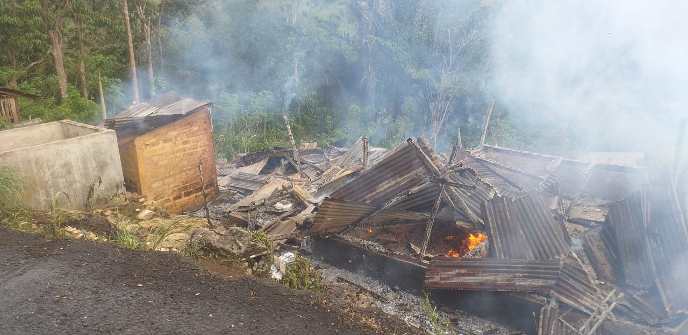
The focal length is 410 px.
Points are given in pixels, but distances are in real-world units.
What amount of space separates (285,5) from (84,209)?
17628 mm

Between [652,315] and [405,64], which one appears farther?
[405,64]

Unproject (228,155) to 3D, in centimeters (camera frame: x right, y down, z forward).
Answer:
(-472, -49, 1669)

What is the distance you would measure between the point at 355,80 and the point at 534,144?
9345 millimetres

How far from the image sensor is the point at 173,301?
3.54m

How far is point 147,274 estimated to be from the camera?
12.9 ft

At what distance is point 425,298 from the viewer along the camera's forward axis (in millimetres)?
6312

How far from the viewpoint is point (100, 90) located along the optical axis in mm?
16219

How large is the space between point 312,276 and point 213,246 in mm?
1179

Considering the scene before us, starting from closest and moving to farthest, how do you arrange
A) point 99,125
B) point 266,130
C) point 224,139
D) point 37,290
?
1. point 37,290
2. point 99,125
3. point 224,139
4. point 266,130

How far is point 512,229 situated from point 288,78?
56.3 ft

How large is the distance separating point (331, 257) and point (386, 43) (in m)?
13.6

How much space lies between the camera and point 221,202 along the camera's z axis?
10.6 meters

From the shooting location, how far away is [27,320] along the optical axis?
10.6 ft

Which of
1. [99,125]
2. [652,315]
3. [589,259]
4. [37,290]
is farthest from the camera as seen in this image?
[99,125]

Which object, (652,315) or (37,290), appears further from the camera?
(652,315)

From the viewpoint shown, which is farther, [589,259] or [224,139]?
[224,139]

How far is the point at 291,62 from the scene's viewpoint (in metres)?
21.5

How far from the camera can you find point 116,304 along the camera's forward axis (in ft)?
11.4

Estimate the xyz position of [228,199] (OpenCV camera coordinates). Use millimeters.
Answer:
(-3053, 847, 10844)

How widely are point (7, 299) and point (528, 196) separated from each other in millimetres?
7089

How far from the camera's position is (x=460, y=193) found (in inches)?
280

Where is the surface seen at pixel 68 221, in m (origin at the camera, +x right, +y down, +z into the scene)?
(-3.72, 0.72, 5.52)
